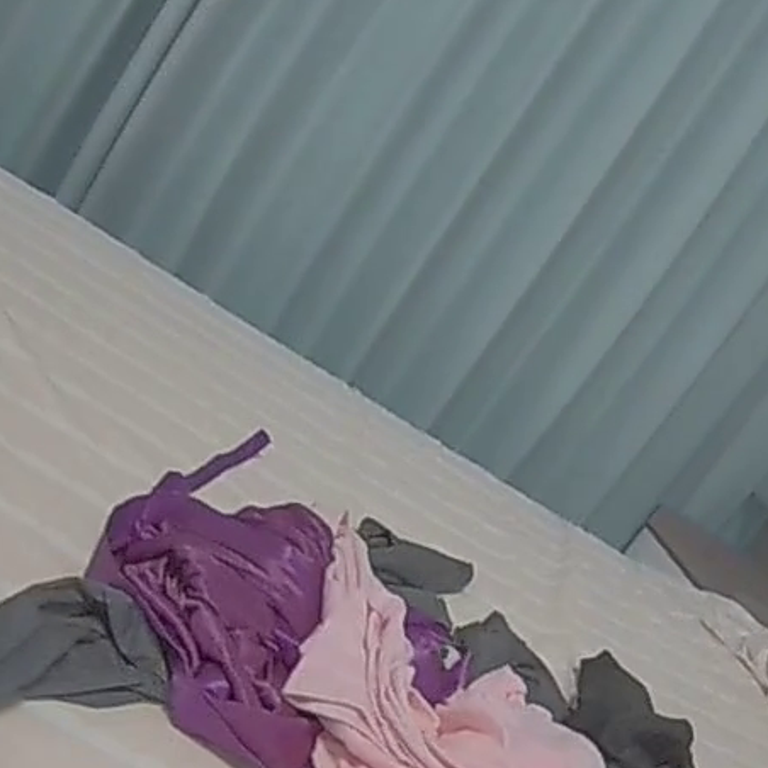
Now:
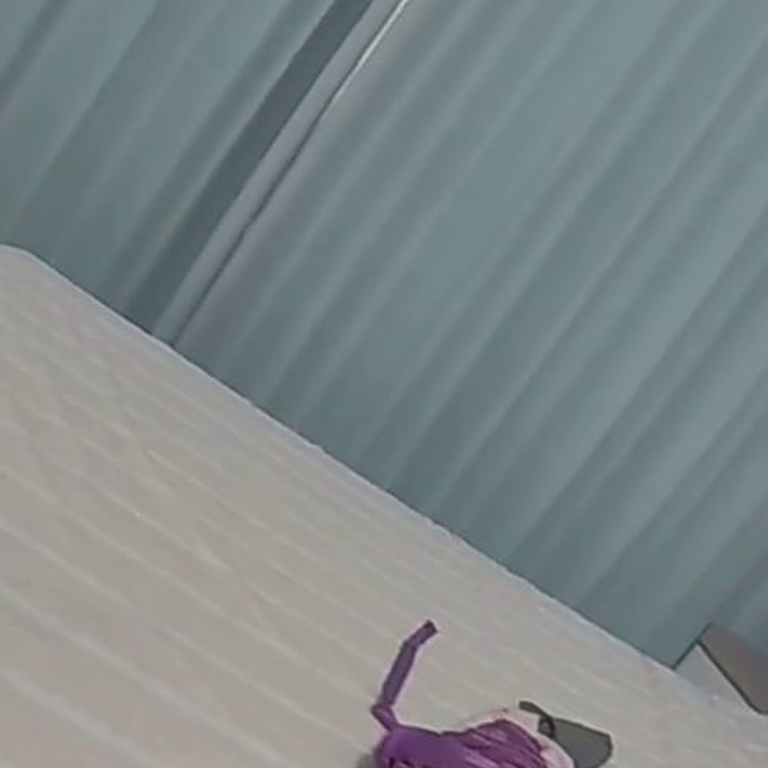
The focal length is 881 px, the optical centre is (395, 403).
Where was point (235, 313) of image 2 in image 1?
[139, 177]
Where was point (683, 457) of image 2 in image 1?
[616, 323]
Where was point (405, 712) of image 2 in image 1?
[199, 501]
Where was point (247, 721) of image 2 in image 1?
out of view
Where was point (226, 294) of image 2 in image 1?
[128, 157]
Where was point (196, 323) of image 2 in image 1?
[98, 188]
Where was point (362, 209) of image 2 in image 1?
[264, 68]
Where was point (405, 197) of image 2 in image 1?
[307, 54]
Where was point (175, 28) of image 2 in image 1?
out of view
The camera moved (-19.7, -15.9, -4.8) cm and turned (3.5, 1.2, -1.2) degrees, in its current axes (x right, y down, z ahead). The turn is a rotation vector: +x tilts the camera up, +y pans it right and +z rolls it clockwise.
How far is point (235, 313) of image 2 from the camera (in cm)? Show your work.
Match in image 1: (139, 177)
Lens distortion: too large to triangulate
Estimated depth ≈ 161.6 cm
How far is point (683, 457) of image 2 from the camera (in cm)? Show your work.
Match in image 1: (616, 323)
Lens distortion: too large to triangulate
Estimated depth ≈ 178.4 cm
